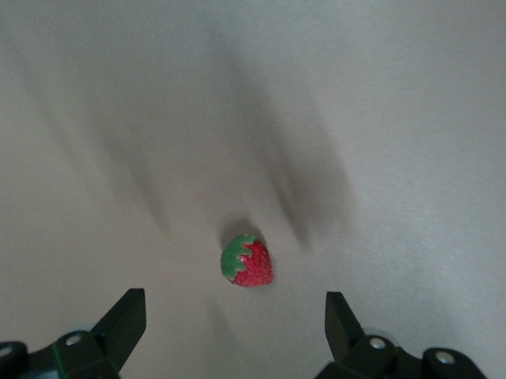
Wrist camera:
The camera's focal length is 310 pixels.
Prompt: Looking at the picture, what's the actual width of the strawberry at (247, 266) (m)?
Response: 0.029 m

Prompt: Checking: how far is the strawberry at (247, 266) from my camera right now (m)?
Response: 0.181 m

